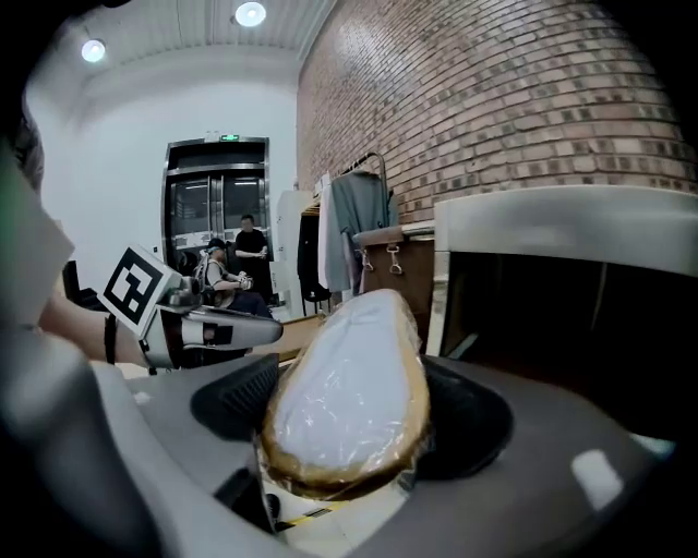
Comparing the spot at 299,196 and the spot at 405,280, the smaller distance from the camera belongs to the spot at 405,280.
Comparing how far the spot at 445,167 and the spot at 204,269 are from the camera, the farther is the spot at 204,269.
The camera is separated from the spot at 454,220 by 21.0 centimeters.
Looking through the camera, the spot at 421,263 is about 29.8 centimeters away.
The estimated distance from the spot at 405,280 to the spot at 454,220 is 16.4 centimeters.
The spot at 228,174 appears at a camera distance of 238.9 centimeters.
